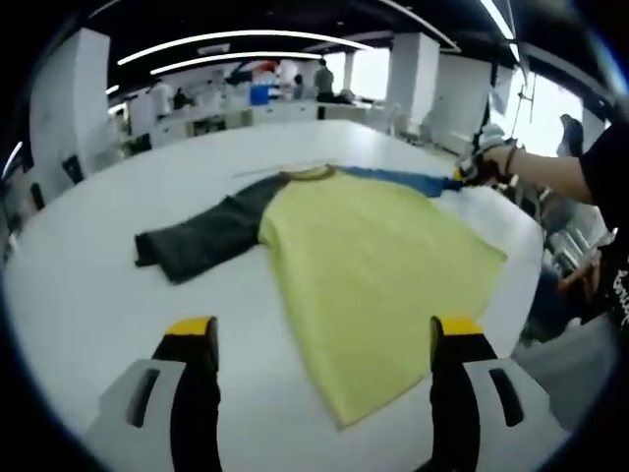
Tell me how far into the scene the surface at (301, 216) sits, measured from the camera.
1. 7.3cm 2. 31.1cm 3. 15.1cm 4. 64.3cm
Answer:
2
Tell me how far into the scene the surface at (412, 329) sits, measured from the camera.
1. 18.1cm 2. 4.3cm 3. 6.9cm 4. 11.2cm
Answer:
1
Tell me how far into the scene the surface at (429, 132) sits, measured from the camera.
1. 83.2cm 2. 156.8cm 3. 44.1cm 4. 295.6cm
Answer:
4
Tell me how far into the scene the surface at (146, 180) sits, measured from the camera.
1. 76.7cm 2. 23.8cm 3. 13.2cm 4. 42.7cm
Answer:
4
